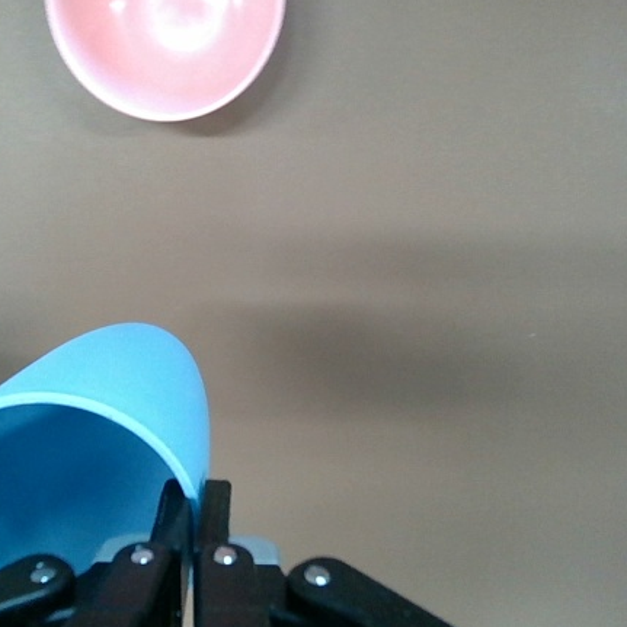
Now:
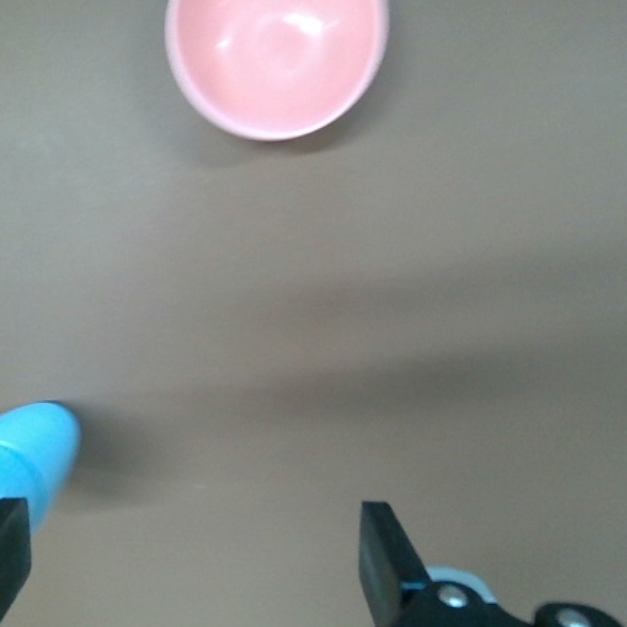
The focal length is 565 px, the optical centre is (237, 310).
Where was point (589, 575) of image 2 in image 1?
[421, 591]
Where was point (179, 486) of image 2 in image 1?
hidden
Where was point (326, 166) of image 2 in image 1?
[219, 154]
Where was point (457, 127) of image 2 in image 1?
[361, 135]
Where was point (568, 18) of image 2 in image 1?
[494, 38]
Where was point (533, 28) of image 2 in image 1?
[457, 43]
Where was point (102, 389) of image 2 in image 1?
out of view
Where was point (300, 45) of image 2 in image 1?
[204, 18]
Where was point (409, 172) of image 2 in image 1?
[304, 174]
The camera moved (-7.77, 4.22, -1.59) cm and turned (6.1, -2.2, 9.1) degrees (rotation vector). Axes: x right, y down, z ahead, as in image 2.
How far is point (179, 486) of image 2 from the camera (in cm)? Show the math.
Match in image 1: hidden, so can't triangulate
Depth by eye ≈ 47.2 cm
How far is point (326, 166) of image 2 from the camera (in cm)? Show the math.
Match in image 1: (219, 154)
Lens distortion: small
Corrected for the turn = (219, 154) rotated by (-6.1, 2.2, -9.1) degrees = (222, 220)
Shift in x = 222 - 326 = -104 px
Pixels from centre = 222 - 237 = -15 px
Depth = (focal length · move right - pixels from centre · move ahead) / shift = (565 · (-7.77) - (-15) · (-1.59)) / (-104) = (-4390.05 - 23.85) / (-104) = -4413.9 / (-104) = 42.4 cm
